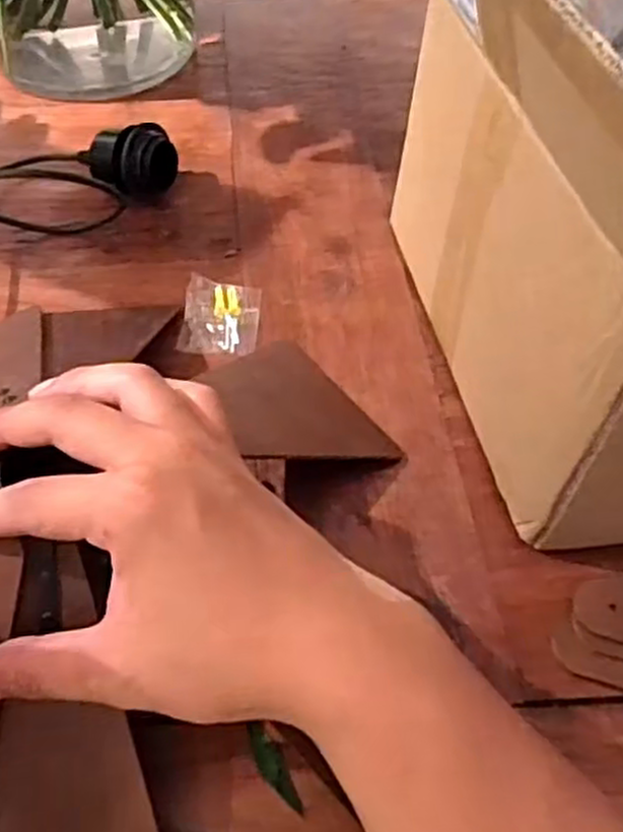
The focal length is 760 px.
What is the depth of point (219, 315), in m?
0.480
